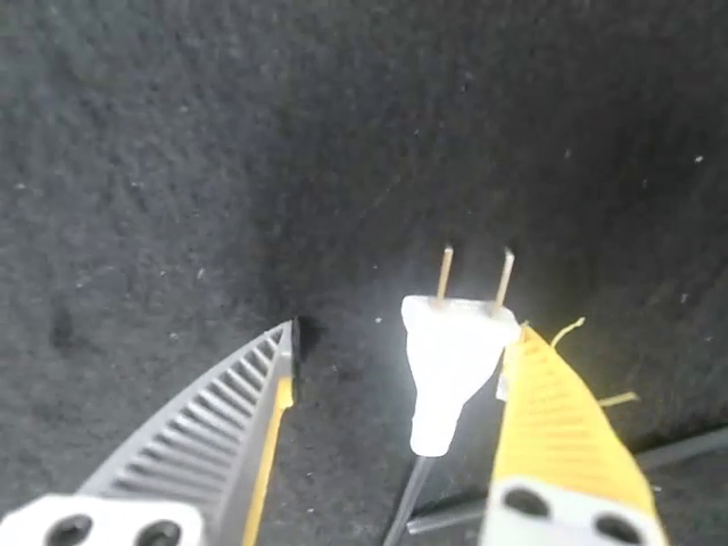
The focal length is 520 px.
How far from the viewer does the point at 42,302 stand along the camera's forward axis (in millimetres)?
121

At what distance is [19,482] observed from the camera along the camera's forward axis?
0.477 feet

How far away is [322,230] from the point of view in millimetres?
113

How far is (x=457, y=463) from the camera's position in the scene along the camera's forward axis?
143 millimetres

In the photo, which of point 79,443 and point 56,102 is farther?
point 79,443

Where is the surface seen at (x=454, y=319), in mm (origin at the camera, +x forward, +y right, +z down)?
(114, 23, 12)

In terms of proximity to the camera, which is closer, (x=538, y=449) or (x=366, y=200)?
(x=538, y=449)

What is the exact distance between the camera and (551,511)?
0.071 metres

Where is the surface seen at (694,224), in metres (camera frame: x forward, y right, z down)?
(0.111, 0.074, -0.009)

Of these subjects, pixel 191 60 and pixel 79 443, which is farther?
pixel 79 443

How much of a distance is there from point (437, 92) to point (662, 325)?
0.076 metres

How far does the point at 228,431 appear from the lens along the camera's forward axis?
0.294 feet

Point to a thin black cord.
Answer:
(408, 501)

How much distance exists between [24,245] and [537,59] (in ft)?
0.376

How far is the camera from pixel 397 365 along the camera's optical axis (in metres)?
0.128

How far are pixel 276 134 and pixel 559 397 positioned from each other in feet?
0.246

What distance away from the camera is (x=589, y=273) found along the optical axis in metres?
0.116
